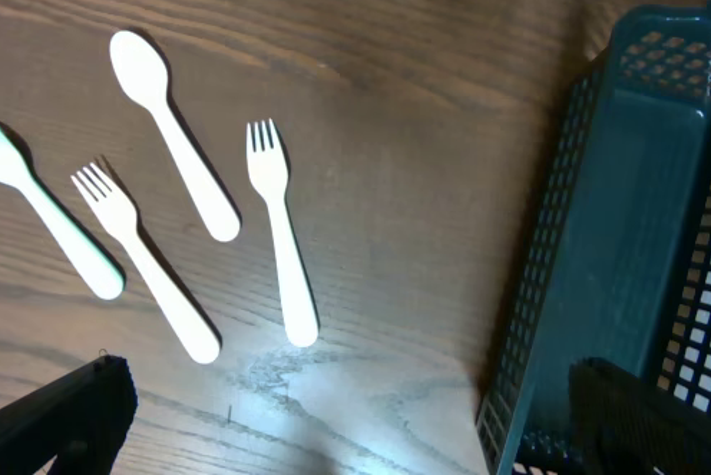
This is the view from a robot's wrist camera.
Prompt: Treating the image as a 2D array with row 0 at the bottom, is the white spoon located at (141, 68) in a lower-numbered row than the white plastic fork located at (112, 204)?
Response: No.

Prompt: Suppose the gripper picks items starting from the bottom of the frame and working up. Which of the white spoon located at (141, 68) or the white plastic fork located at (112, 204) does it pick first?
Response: The white plastic fork.

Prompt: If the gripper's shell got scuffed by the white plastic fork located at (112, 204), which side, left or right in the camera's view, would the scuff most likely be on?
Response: Left.

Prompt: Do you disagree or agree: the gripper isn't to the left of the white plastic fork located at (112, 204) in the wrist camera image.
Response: Agree.

